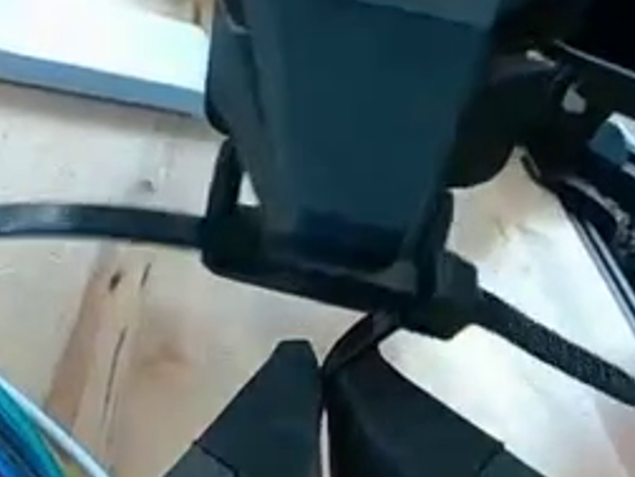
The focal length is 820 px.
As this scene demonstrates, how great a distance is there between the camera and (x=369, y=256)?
0.316ft

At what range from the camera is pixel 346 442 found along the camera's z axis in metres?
0.09

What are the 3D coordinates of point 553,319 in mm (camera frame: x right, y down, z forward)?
(93, 32, 336)

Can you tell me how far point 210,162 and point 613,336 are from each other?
0.635ft

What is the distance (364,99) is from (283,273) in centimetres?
2.4

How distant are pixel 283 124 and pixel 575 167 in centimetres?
43.9

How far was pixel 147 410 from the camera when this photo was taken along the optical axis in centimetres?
17.3

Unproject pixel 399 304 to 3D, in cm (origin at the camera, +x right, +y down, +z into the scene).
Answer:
(1.0, 0.8, 10.3)

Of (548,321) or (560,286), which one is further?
(560,286)

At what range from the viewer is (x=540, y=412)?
0.893 ft

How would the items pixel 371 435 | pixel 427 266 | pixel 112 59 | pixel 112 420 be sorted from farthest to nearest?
1. pixel 112 59
2. pixel 112 420
3. pixel 427 266
4. pixel 371 435

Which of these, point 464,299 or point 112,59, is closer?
point 464,299

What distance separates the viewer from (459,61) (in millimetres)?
107

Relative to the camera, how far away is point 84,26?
0.881ft

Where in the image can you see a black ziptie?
[18,230]

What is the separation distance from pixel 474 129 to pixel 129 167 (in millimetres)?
122

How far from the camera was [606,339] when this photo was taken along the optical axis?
1.149ft

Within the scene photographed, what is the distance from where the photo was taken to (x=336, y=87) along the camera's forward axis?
4.08 inches
